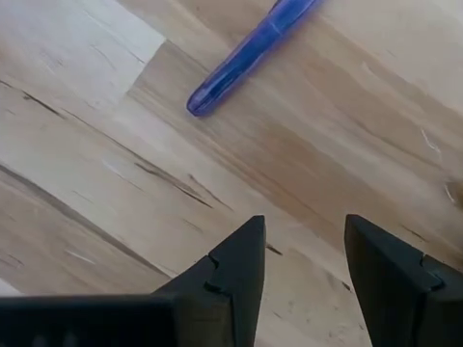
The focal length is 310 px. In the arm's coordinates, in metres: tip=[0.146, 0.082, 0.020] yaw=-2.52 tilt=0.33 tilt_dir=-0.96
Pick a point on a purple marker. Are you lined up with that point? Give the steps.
Purple marker: at (227, 72)
Where the gripper would land: (299, 211)
Gap right in the picture ≈ -0.033 m
Gap up in the picture ≈ 0.063 m
Picture right, in the arm's axes = (cos(yaw), sin(yaw)) = (cos(-2.52), sin(-2.52)) = (-0.813, -0.582)
Picture up, in the arm's axes = (-sin(yaw), cos(yaw)) = (0.582, -0.813)
Move = gap right × picture right + gap up × picture up = -0.033 × (-0.813, -0.582) + 0.063 × (0.582, -0.813) = (0.063, -0.032) m
New position = tip + move = (0.146, 0.082) + (0.063, -0.032) = (0.209, 0.050) m
Distance to move = √(0.063² + (-0.032)²) = 0.071 m
Lined up (within 0.02 m)? 0.071 ≥ 0.02, so no
